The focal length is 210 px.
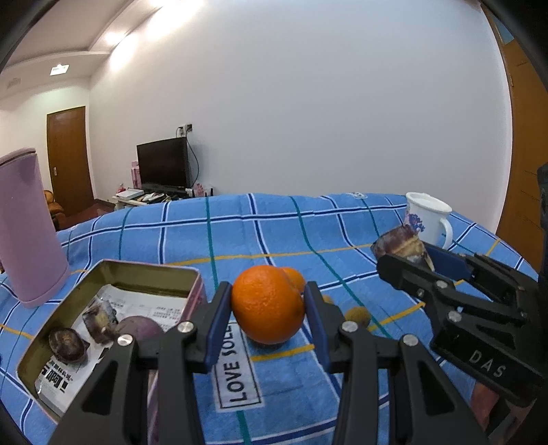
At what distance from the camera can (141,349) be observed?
0.210 ft

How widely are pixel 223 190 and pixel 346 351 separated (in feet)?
5.436

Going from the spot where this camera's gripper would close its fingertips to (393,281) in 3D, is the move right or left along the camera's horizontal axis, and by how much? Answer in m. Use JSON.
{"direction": "right", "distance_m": 0.077}

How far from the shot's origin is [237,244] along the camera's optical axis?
0.318 m

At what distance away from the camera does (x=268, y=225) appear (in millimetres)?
346

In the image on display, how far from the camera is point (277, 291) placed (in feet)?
0.344

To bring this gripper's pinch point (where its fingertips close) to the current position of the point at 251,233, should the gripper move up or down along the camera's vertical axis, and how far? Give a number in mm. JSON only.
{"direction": "up", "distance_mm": 36}

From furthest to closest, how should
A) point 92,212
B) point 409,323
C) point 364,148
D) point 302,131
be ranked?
point 92,212
point 302,131
point 364,148
point 409,323

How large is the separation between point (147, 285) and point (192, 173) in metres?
1.669

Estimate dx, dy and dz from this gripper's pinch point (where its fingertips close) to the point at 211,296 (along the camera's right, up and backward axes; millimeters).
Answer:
(-66, -38, -100)

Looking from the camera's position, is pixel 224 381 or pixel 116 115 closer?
pixel 224 381

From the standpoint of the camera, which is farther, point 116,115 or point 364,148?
point 116,115

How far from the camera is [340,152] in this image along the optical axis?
1150mm

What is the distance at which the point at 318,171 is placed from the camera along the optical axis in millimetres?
1260

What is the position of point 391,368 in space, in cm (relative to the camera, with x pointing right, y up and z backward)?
(5.0, -5.5, -6.1)

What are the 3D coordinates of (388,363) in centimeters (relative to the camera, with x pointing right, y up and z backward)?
(4.8, -5.2, -6.2)

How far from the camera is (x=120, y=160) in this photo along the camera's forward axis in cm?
219.3

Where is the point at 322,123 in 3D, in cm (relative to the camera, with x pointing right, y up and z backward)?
(33.2, 68.0, -112.0)

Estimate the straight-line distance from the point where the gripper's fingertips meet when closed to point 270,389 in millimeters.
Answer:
87

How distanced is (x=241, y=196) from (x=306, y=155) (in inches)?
40.27

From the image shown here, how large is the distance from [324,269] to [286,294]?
0.621ft

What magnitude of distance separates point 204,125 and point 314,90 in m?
0.905

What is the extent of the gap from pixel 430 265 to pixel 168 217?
0.354 m

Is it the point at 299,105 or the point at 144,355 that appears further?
the point at 299,105

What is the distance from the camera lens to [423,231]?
0.293 meters

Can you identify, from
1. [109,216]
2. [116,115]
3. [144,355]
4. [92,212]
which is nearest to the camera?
[144,355]

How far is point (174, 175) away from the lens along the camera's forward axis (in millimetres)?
1635
